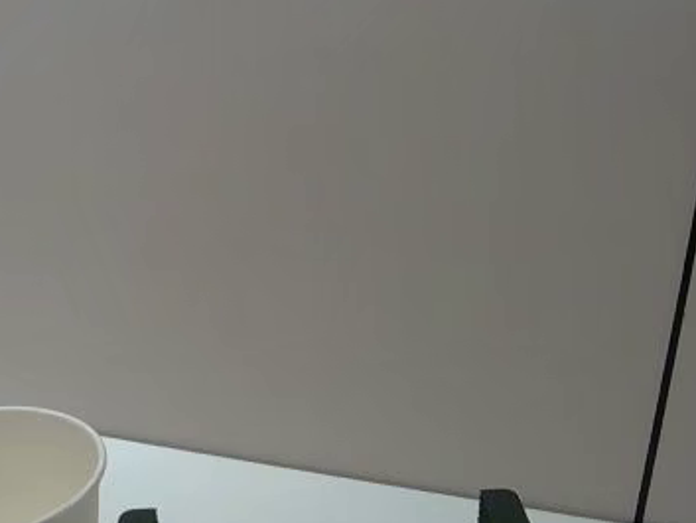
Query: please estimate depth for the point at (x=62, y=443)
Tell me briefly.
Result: I'd estimate 285 millimetres.
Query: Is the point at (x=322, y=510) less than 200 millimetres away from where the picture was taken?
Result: No.
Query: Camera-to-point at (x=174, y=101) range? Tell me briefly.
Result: 402 millimetres or so.
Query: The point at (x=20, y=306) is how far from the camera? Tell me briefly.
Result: Maybe 464 millimetres.
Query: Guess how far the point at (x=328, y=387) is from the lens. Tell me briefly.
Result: It's about 434 millimetres away.
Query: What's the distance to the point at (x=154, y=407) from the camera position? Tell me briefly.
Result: That's 464 millimetres.
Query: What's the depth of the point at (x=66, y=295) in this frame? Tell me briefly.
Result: Looks like 454 millimetres.
